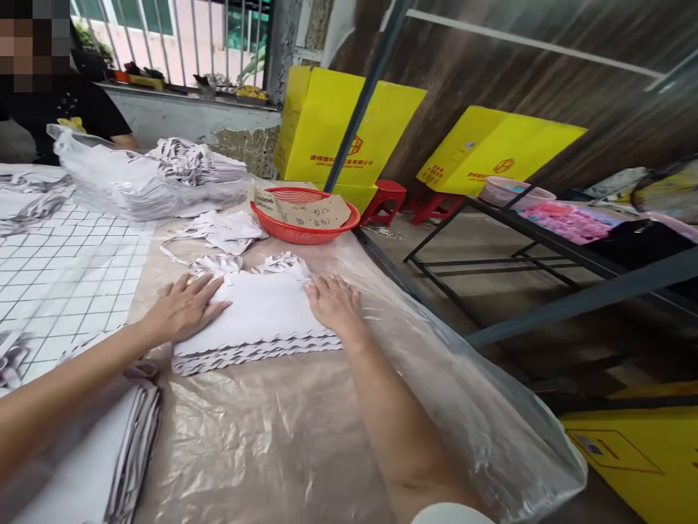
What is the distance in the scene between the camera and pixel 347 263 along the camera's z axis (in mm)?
624

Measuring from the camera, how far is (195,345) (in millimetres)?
280

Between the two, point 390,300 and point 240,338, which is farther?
point 390,300

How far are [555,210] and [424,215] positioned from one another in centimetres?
137.8

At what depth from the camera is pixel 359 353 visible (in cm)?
34.2

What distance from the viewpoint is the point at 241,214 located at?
0.644 meters

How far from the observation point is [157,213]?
52.6 centimetres

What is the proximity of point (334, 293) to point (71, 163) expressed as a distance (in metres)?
0.755

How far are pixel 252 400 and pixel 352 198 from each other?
69.15 inches

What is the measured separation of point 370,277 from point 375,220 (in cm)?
177.0

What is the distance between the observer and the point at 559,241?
4.124ft

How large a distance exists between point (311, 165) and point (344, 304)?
135.6cm

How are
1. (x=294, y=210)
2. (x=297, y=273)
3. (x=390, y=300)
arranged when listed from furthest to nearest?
(x=294, y=210) → (x=390, y=300) → (x=297, y=273)

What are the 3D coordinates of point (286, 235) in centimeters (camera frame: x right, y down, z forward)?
(-16.7, -9.5, 60.2)

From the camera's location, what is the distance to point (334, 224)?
704mm

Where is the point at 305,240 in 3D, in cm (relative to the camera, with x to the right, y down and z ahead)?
(-12.1, -8.0, 63.4)

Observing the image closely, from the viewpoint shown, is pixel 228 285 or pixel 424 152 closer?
pixel 228 285

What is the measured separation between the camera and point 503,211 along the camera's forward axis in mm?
1442

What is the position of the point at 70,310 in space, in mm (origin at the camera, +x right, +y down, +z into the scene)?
(-477, 113, 286)

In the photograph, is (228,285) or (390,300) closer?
(228,285)

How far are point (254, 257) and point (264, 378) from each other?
13.46 inches

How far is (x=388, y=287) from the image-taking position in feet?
1.960

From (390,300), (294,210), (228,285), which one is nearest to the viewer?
(228,285)
